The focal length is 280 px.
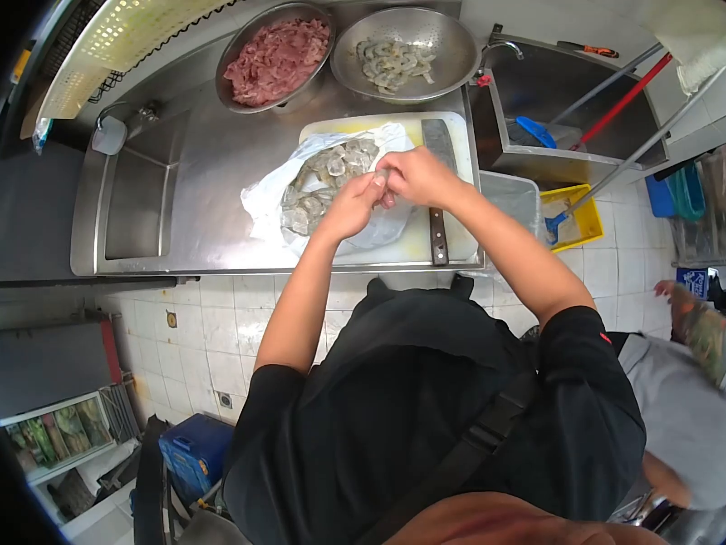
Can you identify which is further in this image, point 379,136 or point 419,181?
point 379,136

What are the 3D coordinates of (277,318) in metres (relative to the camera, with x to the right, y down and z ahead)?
(-0.126, 0.067, 0.392)

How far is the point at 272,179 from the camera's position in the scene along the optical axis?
56.4cm

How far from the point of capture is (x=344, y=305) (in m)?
1.445

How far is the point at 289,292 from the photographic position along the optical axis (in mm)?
393

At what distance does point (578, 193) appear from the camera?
102.8 cm

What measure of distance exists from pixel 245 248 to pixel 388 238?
353 millimetres

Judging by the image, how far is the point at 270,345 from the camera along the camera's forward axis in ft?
1.260

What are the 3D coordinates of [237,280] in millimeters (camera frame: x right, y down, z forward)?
(-782, 54, 1611)

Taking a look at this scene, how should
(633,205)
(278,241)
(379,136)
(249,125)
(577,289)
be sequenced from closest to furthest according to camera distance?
1. (577,289)
2. (379,136)
3. (278,241)
4. (249,125)
5. (633,205)

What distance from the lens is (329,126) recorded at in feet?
1.869

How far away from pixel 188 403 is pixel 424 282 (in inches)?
79.20

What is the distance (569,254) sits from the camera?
1.278 meters

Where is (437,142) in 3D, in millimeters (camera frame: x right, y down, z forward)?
(157, -284, 549)

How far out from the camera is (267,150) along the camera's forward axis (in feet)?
2.220

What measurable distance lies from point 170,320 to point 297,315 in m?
1.914

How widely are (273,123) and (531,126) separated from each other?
99.0 cm

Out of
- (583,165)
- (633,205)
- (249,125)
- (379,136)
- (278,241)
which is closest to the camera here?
(379,136)

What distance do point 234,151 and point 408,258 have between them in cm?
58.0

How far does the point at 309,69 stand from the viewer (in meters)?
0.498

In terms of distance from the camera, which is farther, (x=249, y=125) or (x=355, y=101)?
(x=249, y=125)

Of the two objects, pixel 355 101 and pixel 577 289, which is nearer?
pixel 577 289

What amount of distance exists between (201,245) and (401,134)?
0.584 metres
